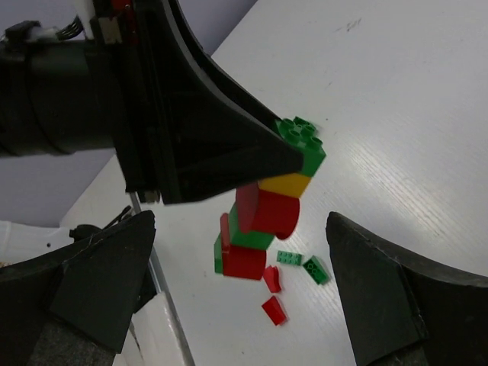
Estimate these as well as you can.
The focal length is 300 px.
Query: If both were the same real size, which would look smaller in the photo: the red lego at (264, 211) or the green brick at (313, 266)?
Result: the green brick
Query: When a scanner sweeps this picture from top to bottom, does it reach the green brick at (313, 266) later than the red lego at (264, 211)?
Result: yes
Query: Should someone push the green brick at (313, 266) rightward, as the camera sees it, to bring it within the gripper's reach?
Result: no
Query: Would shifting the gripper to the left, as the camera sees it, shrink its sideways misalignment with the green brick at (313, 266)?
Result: no
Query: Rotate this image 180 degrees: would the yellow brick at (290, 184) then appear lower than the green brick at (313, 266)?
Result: yes
